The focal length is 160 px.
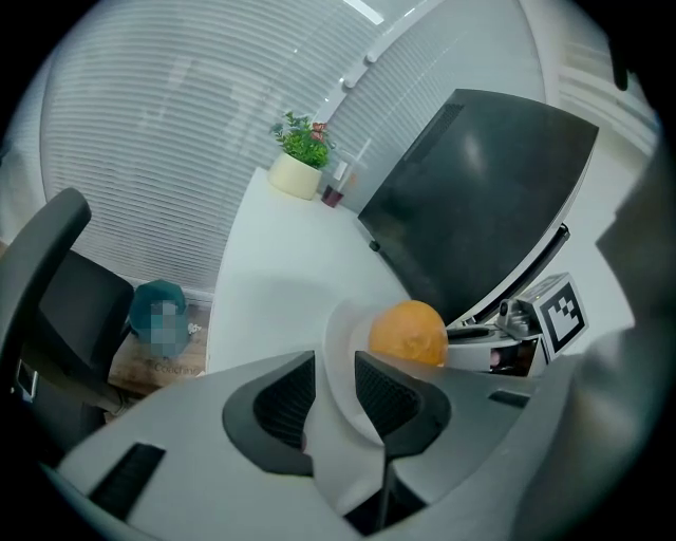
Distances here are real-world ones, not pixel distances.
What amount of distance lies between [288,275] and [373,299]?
0.121 meters

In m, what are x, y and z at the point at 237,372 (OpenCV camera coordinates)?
(-0.052, 0.052, 0.065)

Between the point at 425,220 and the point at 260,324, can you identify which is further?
the point at 425,220

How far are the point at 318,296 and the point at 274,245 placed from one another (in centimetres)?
8.1

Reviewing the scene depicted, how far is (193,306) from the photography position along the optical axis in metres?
0.653

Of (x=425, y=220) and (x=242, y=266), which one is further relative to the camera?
(x=425, y=220)

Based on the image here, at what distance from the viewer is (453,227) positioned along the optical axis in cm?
22.3

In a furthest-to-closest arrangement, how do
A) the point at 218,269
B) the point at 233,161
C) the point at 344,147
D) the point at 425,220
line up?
1. the point at 218,269
2. the point at 344,147
3. the point at 233,161
4. the point at 425,220

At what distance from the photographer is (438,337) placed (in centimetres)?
10.8

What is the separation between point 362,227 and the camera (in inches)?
19.04

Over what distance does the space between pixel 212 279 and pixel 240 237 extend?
68.7 centimetres

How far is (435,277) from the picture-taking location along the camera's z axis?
237 millimetres

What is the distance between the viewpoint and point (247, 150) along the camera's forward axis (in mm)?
351

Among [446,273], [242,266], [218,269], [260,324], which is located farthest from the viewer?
[218,269]

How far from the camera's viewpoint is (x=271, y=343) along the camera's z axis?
0.101m

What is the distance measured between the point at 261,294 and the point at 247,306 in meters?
0.018

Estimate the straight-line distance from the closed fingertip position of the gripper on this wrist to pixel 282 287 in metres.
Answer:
0.078

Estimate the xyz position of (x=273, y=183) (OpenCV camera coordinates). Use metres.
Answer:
(-0.148, -0.198, 0.321)

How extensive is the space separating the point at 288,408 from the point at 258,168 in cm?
49.5

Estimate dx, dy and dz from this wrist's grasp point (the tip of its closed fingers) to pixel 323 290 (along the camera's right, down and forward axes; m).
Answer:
(-0.024, -0.032, 0.065)

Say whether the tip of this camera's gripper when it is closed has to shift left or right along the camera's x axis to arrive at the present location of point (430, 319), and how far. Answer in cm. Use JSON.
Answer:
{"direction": "right", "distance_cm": 6.5}

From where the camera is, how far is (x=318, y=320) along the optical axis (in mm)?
140

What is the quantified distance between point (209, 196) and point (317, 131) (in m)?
0.388

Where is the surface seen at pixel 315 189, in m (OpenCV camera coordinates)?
(-0.059, -0.207, 0.380)

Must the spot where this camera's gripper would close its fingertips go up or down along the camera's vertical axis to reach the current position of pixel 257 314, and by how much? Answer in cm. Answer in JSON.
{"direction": "up", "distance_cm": 2.0}

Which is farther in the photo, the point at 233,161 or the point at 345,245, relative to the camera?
the point at 233,161

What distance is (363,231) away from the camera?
0.454 m
